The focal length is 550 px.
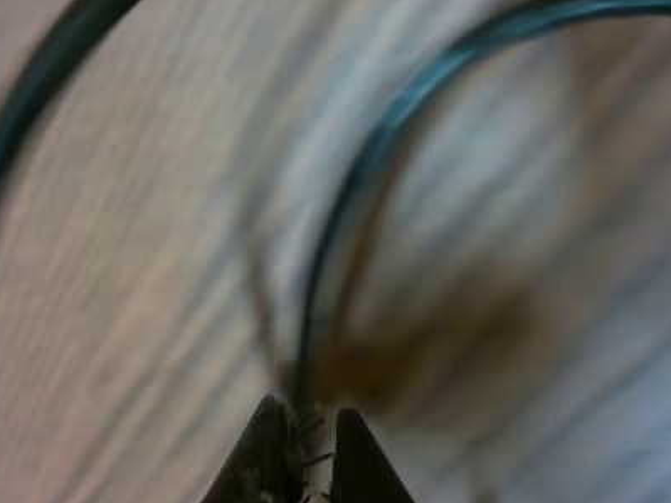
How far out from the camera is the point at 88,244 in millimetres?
122

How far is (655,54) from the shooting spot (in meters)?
0.079

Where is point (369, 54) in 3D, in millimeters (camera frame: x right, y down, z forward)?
(6, -33, 91)

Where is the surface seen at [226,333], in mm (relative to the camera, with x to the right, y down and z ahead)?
(-23, 17, 117)

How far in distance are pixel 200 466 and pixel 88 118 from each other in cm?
8.3

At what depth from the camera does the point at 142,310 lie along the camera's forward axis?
0.401 feet

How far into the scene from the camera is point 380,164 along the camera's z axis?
0.096 metres

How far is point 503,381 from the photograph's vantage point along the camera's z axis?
101 mm

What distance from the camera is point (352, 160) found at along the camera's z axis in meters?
0.097

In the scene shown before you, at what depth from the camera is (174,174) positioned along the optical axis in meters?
0.110

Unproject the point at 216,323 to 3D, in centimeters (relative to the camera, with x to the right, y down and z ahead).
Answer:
(-2.6, 1.5, 11.7)

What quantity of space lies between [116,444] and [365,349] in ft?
0.242

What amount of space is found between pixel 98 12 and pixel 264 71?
0.038 m

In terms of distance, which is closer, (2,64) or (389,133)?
(389,133)

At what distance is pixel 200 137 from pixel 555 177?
6.5 centimetres

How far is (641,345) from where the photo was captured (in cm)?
9.1

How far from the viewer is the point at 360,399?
4.38 inches

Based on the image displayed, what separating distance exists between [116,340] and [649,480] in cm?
11.2

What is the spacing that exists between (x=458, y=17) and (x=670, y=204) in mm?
44

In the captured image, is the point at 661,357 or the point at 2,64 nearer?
the point at 661,357

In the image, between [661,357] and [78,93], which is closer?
[661,357]
